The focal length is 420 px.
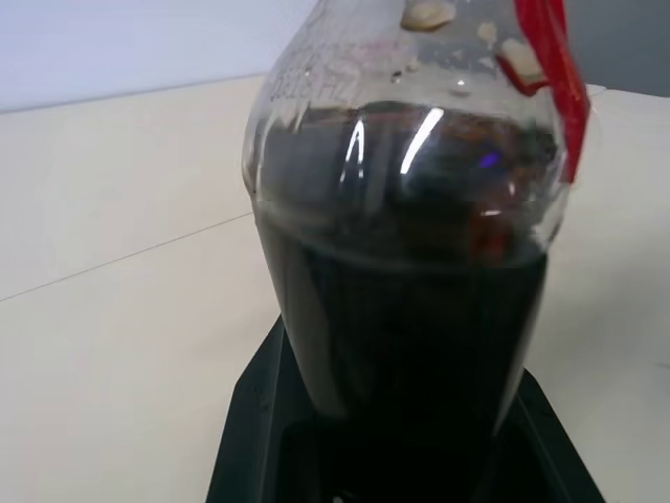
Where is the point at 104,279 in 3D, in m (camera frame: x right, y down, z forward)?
(-0.125, 0.014, 0.224)

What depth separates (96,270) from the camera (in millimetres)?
230

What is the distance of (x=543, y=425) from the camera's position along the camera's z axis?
0.212 ft

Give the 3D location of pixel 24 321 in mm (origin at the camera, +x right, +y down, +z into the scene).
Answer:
(-149, 33, 198)

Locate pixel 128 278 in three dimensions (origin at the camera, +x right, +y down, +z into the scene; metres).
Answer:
(-0.112, 0.014, 0.226)

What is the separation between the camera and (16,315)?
7.88 inches

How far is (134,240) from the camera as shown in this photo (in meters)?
0.255

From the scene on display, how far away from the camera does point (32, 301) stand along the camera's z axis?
0.685 feet

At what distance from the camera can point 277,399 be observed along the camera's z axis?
62 mm

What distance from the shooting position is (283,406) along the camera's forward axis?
2.41 inches

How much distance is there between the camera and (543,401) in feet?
0.230

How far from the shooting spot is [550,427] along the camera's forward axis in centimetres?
6.5
